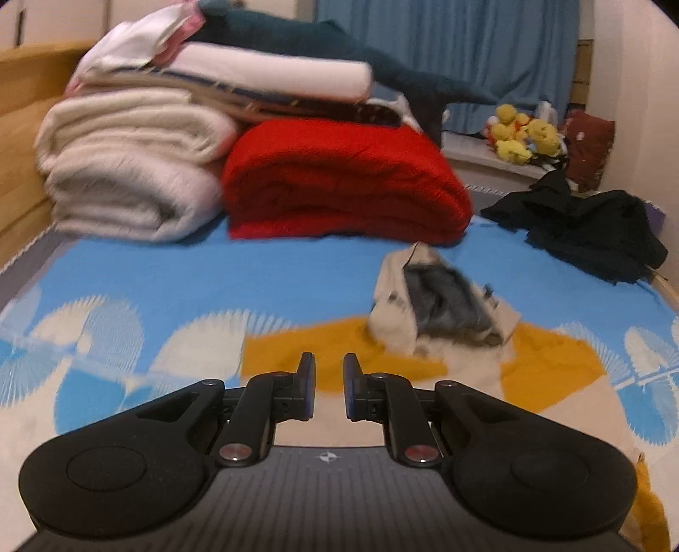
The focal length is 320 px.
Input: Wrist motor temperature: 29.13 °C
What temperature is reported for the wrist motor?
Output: The wrist motor temperature is 29.13 °C.
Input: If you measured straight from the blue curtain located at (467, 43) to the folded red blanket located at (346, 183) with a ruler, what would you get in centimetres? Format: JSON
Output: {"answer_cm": 154.1}
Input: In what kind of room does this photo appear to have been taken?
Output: It appears to have been taken in a bedroom.
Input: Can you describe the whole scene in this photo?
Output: A black two-fingered gripper is held over a bed with a blue and white patterned sheet, where a cream and mustard-yellow garment is spread out. Folded blankets, including a thick red one, are piled at the back, and a dark piece of clothing lies to the right. Behind the bed are a curtain and a group of yellow plush toys.
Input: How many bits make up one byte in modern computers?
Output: Eight bits
